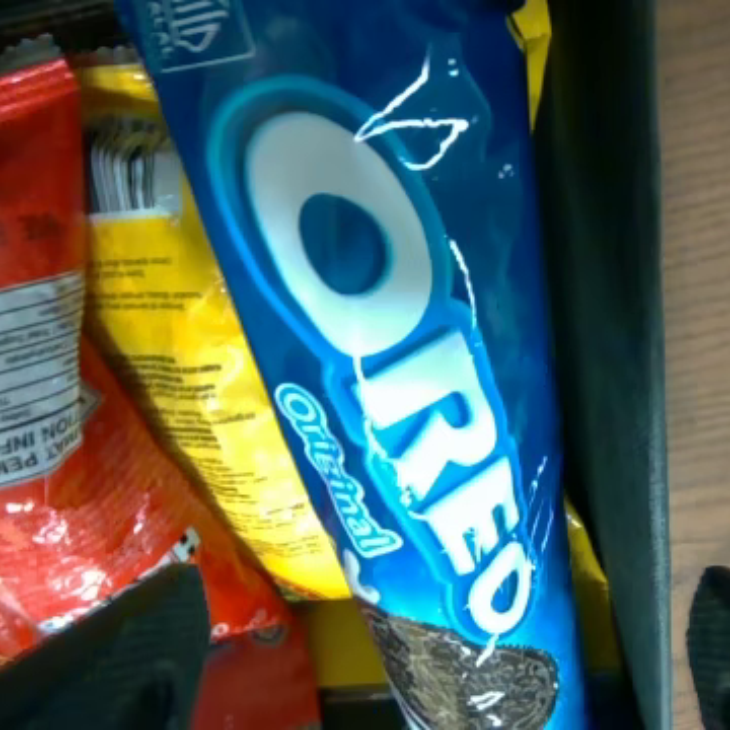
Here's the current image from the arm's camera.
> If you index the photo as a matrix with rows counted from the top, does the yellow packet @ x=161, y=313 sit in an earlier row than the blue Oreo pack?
No.
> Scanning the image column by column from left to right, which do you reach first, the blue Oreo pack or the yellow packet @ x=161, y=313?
The yellow packet.
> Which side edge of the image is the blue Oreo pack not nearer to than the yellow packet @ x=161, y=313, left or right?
Left.
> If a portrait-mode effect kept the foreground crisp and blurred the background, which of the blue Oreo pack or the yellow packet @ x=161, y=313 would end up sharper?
The blue Oreo pack.
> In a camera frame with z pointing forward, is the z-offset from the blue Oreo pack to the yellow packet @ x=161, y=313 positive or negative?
Positive.
